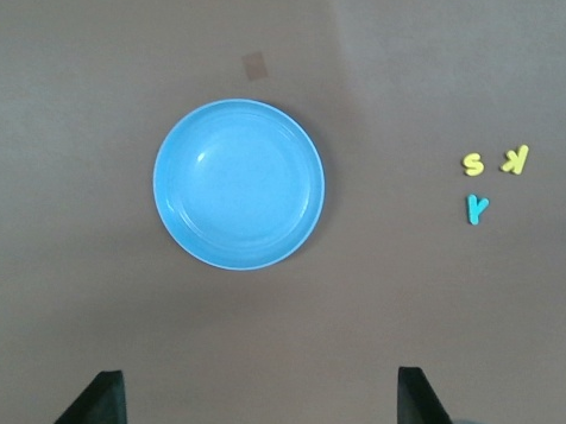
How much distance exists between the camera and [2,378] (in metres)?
0.625

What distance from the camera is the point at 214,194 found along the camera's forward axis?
55.2cm

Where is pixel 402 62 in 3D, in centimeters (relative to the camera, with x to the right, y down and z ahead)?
(13.5, -17.0, 51.5)

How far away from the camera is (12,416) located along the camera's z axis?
63.4 cm

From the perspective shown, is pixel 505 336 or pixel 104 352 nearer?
pixel 505 336

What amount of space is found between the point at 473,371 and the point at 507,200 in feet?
0.718

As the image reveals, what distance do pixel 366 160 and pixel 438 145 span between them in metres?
0.084

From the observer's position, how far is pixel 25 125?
56.1 cm

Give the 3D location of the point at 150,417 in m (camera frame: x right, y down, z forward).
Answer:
(-0.176, 0.274, 0.619)

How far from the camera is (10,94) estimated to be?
55.6cm

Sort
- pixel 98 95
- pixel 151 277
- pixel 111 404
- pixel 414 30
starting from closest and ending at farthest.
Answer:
pixel 111 404 < pixel 414 30 < pixel 98 95 < pixel 151 277

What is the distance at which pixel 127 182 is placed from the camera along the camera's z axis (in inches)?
22.19

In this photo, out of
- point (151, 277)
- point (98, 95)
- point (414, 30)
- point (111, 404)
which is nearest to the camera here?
point (111, 404)

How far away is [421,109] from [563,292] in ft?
0.922

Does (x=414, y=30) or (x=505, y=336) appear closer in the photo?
(x=414, y=30)

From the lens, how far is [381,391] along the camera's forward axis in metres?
0.587

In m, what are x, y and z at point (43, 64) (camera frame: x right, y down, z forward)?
(-0.284, -0.175, 0.546)

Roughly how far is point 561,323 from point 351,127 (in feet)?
1.154

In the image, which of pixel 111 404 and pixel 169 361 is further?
pixel 169 361

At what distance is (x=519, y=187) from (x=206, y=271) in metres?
0.388

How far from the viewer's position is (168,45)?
0.531 meters

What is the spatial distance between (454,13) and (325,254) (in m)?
0.312

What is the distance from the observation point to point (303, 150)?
53.0cm
